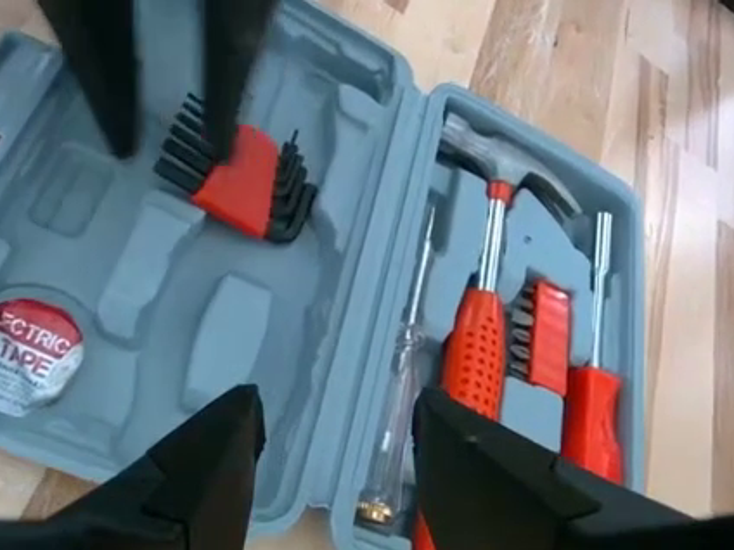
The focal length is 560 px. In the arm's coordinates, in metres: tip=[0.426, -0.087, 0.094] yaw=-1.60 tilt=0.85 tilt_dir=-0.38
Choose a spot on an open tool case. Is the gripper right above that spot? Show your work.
Open tool case: pixel (165, 277)
Spot straight below the gripper: (221, 479)
Gap right in the image ≈ -0.027 m
Gap up in the image ≈ 0.063 m
Image right, in the arm's axes = (cos(yaw), sin(yaw)) = (cos(-1.60), sin(-1.60)) = (-0.029, -1.000)
Image up, in the arm's axes = (-sin(yaw), cos(yaw)) = (1.000, -0.029)
Move = gap right × image right + gap up × image up = -0.027 × (-0.029, -1.000) + 0.063 × (1.000, -0.029) = (0.064, 0.025) m
Goal = tip + move = (0.426, -0.087) + (0.064, 0.025) = (0.490, -0.062) m
Distance to move = √(0.064² + 0.025²) = 0.069 m
Lined up (within 0.02 m)? 0.069 ≥ 0.02, so no
